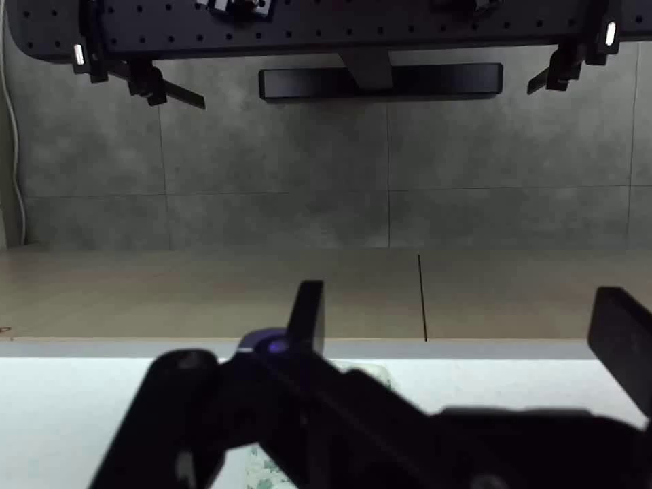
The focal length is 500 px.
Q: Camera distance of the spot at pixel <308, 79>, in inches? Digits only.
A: 44.7
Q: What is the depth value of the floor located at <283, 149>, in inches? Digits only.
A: 51.6
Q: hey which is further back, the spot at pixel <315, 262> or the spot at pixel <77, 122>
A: spot at pixel <77, 122>
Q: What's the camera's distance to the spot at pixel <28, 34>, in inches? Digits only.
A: 19.2
